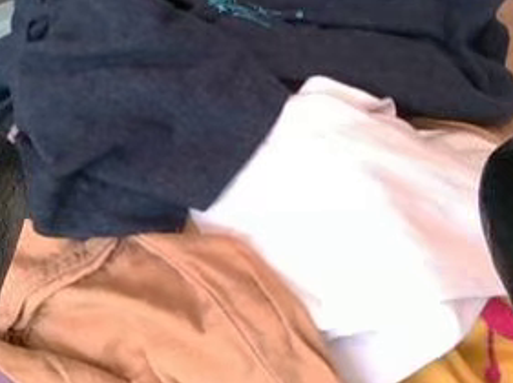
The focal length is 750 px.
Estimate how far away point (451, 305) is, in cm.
22.6
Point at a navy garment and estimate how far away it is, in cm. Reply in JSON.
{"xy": [170, 22], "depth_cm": 27.5}
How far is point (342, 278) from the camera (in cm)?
23.0
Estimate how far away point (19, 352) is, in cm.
28.1
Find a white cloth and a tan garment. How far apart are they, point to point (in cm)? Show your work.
White cloth: pixel (356, 203), depth ~ 24.0 cm
Tan garment: pixel (165, 340), depth ~ 24.2 cm
Difference in the image plane ~ 7.6 cm
Depth difference = 24.2 - 24.0 = 0.2 cm
Straight-line distance = sqrt(difference in the image plane**2 + depth difference**2) = sqrt(7.6**2 + 0.2**2) = 7.6 cm
